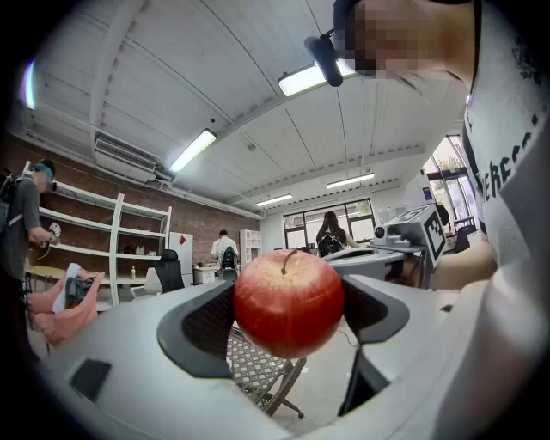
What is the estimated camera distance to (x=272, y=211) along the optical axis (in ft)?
15.617

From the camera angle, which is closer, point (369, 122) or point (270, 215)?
point (369, 122)

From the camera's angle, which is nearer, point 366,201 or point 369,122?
point 369,122

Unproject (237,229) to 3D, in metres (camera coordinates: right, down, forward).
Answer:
(-1.399, 0.310, 4.050)

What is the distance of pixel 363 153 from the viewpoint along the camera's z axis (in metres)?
2.034

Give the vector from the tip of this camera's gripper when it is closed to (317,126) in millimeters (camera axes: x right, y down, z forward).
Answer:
(492, -1330, 1420)

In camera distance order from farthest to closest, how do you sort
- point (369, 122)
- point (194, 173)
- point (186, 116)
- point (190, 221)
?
point (190, 221) → point (194, 173) → point (369, 122) → point (186, 116)

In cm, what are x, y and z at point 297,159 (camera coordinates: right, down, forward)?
(30.5, -110.3, 224.7)

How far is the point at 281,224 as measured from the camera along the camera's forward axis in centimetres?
456.0

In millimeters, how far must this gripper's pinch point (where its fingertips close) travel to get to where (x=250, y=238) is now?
4289

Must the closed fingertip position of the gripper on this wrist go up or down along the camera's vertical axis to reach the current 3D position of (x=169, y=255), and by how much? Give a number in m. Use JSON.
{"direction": "down", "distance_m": 0.446}

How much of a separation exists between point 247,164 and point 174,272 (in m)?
2.162

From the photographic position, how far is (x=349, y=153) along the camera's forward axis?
2.065m

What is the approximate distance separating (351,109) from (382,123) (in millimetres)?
594

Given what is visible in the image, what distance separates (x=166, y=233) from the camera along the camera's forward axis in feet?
5.800

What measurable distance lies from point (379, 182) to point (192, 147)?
4473mm

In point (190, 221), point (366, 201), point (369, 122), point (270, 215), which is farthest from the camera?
point (270, 215)

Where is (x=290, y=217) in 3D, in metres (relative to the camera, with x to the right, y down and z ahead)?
(0.347, -0.056, 4.562)

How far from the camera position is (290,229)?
4514mm

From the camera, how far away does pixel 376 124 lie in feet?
4.474

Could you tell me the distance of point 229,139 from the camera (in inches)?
64.78

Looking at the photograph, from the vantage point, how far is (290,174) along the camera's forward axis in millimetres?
2722

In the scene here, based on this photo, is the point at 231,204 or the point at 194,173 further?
the point at 231,204

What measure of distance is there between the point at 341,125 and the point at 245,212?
133.72 inches

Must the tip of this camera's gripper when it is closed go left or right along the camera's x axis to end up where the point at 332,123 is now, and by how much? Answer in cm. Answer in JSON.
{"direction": "right", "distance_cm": 68.4}

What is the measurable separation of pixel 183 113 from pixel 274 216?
154.52 inches

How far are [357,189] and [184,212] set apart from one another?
15.635ft
